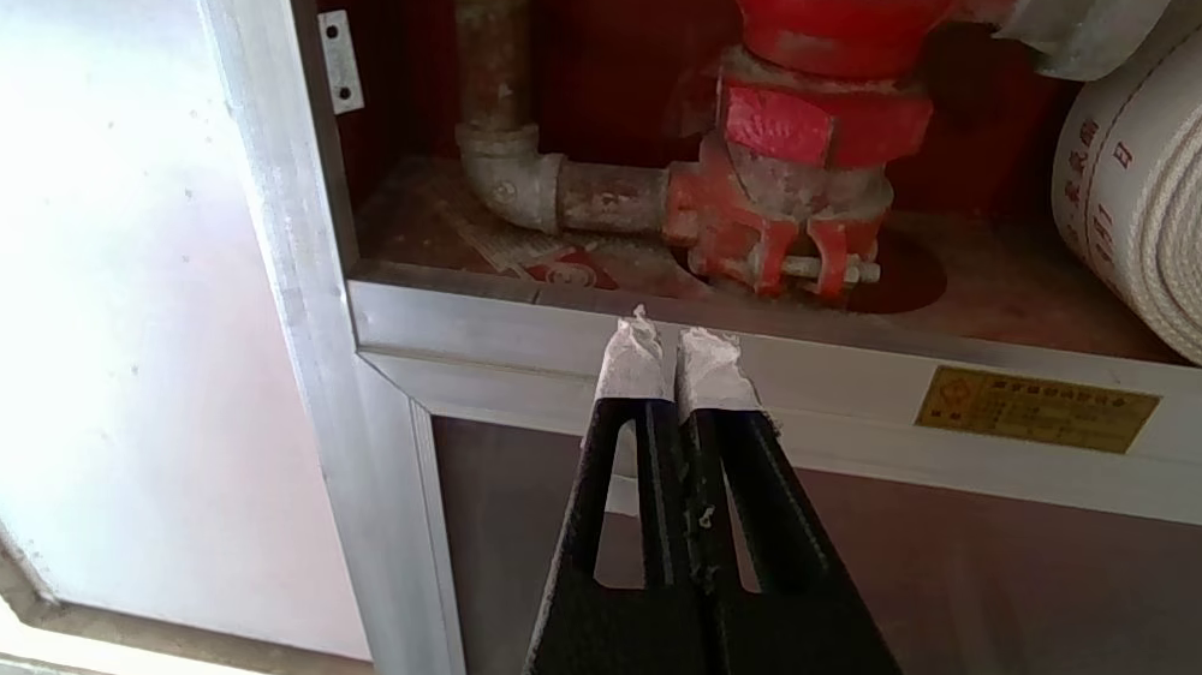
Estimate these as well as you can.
dark panel pixel: (1035, 619)
valve (x, y): (828, 18)
the brass plate end-to-end length: 90 millimeters
the silver sill at (505, 330) distance to camera: 357 millimeters
